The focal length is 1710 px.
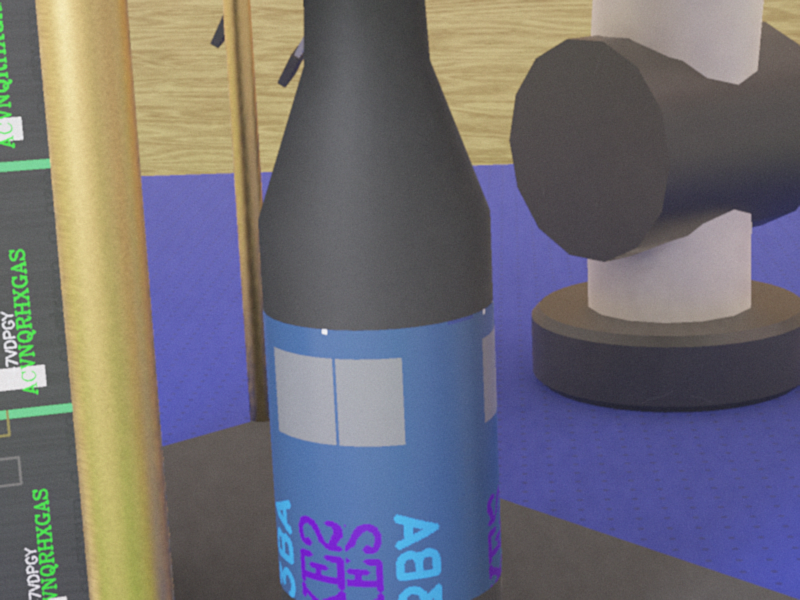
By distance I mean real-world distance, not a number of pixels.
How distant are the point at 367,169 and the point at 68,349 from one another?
19.7 cm

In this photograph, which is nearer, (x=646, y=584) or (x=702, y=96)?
(x=646, y=584)

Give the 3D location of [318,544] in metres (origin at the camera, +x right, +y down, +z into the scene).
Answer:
(-0.021, 0.062, 0.436)

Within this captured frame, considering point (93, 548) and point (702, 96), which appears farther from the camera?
point (702, 96)

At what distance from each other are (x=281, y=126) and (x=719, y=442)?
9.515ft

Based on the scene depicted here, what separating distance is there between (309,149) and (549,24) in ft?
9.536

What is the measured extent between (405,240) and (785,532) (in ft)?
0.852

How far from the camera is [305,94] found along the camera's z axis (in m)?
0.424

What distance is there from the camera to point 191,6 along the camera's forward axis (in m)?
3.578

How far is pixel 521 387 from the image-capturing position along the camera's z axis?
2.630 ft

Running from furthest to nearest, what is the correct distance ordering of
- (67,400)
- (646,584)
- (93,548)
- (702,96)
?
(702,96) > (646,584) > (67,400) > (93,548)

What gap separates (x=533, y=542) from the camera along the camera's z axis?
0.586m

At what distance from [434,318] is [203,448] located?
0.301m

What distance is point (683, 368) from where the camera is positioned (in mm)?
745

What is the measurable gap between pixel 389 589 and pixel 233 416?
35.2 cm

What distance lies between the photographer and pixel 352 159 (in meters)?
0.414

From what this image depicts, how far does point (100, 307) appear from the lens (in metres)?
0.219

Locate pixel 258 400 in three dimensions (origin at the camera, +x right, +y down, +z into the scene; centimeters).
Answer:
(-6.0, 4.3, 73.1)

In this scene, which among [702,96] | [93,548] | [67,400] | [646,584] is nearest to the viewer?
[93,548]

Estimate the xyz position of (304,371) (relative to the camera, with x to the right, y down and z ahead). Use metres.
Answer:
(-0.024, 0.018, 0.426)

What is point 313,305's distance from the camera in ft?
1.377

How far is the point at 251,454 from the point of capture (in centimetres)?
69.1

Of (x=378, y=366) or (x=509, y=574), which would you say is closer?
(x=378, y=366)
